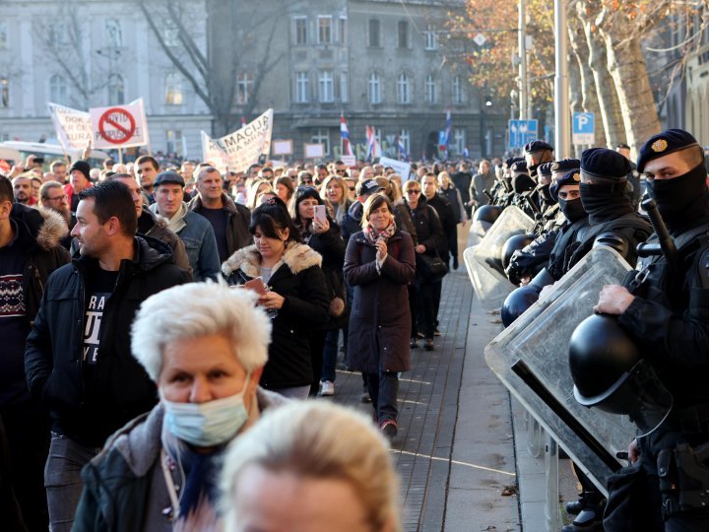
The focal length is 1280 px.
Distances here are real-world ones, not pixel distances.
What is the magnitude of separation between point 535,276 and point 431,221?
22.0ft

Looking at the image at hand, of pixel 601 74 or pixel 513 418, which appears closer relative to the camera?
pixel 513 418

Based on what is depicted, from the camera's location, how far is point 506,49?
53.5 m

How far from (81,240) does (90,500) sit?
221cm

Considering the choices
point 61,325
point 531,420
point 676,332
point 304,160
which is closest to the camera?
point 676,332

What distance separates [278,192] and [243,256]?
509 centimetres

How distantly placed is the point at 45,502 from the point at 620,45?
22504 millimetres

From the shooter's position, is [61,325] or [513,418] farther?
[513,418]

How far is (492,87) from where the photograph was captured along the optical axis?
74.8 meters

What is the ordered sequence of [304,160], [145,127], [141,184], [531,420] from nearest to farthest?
[531,420] < [141,184] < [145,127] < [304,160]

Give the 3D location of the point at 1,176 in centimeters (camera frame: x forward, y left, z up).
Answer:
(626, 172, 43)

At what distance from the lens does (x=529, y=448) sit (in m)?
8.78

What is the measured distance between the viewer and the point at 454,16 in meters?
77.7

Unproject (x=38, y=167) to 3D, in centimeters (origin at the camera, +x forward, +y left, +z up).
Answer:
(1913, 471, 146)

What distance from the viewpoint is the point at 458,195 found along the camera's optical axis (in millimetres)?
23963

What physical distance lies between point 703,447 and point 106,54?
77088 mm

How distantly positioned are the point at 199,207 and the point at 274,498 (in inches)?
351

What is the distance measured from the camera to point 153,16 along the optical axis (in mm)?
78398

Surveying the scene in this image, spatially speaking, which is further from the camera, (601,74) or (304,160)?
(304,160)

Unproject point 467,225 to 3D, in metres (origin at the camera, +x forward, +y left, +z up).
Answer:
(37.12, -3.28, 1.19)

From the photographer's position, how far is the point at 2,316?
6.09 metres

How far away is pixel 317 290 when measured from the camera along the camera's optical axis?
7409 mm

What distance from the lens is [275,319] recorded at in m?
7.31
